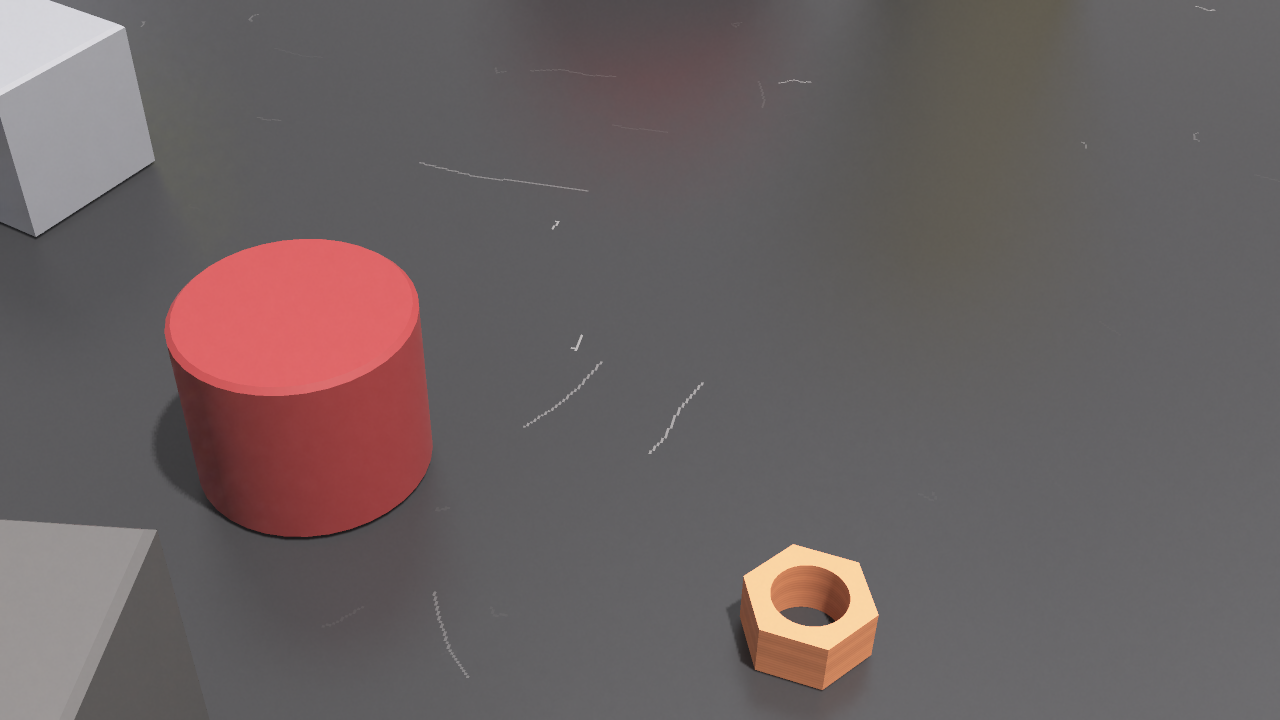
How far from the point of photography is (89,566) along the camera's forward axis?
0.132m

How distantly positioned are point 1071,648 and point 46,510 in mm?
147

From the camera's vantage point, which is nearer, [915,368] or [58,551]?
[58,551]

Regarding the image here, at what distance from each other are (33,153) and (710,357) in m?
0.124

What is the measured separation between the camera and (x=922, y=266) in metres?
0.268

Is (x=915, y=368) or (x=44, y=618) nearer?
(x=44, y=618)

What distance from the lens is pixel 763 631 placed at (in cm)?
19.3

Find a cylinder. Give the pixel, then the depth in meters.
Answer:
[302,385], 0.197 meters

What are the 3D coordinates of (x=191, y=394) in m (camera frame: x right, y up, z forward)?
(-0.061, -0.005, 0.203)

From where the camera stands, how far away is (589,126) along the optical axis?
302mm

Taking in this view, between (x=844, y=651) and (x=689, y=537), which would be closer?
(x=844, y=651)

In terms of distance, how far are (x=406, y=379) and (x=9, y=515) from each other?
63mm

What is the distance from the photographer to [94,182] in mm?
277

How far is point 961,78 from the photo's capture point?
1.050 feet

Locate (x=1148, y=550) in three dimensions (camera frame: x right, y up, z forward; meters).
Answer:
(0.074, -0.028, 0.216)

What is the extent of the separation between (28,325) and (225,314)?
0.203ft

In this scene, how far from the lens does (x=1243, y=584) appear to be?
21.2 cm

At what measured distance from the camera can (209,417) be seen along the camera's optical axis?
0.203 meters
